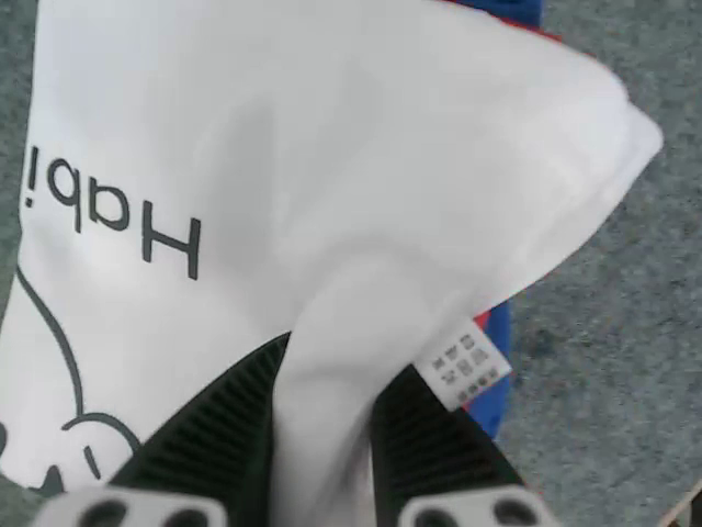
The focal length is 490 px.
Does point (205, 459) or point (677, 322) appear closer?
point (205, 459)

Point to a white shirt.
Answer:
[319, 198]

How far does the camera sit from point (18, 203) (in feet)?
0.663

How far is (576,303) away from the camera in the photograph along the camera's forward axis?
0.680ft

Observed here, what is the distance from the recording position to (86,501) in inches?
2.82

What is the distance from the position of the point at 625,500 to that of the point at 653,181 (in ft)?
0.457

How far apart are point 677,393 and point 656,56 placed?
139mm

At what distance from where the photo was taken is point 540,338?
0.211 m

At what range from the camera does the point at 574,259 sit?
206 mm

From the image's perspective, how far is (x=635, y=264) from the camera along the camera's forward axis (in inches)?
8.04

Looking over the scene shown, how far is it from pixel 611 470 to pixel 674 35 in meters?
0.181

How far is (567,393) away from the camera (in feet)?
0.698

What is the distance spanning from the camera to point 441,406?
3.98 inches

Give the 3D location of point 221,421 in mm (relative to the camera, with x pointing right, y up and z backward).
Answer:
(-27, -30, -96)

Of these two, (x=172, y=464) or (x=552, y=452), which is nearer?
(x=172, y=464)

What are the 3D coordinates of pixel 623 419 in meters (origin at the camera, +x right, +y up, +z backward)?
(0.113, -0.067, -0.214)

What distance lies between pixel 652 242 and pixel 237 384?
178mm
